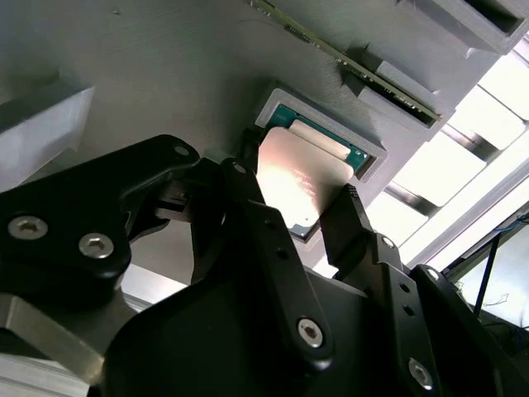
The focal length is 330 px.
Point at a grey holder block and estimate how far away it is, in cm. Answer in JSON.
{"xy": [43, 121], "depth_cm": 11.8}
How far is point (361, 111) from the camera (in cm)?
14.3
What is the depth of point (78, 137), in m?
0.152
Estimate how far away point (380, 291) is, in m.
0.091
